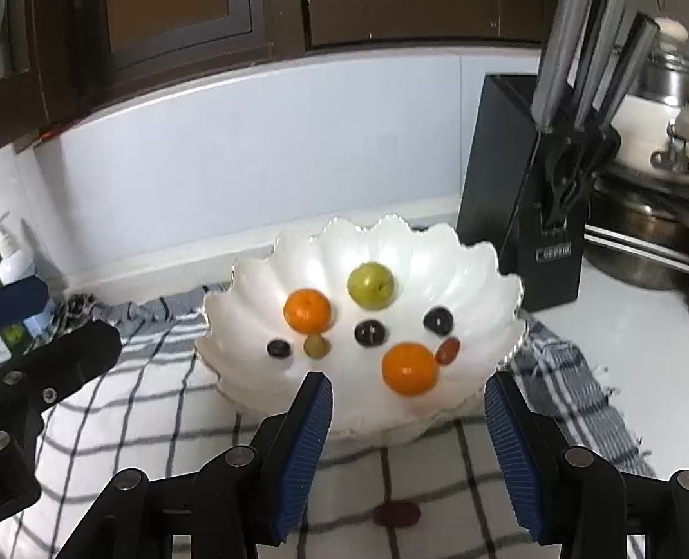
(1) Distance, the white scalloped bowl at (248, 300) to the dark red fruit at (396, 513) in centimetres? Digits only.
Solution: 25.3
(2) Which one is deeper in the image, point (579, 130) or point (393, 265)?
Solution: point (393, 265)
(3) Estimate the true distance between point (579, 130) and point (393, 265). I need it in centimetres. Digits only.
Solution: 24.5
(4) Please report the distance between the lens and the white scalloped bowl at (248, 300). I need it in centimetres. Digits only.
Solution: 40.2
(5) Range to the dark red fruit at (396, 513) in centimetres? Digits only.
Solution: 22.8
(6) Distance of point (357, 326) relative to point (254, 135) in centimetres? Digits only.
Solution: 25.0
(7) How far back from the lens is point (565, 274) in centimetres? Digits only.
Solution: 36.4
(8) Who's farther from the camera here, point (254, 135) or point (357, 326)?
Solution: point (254, 135)
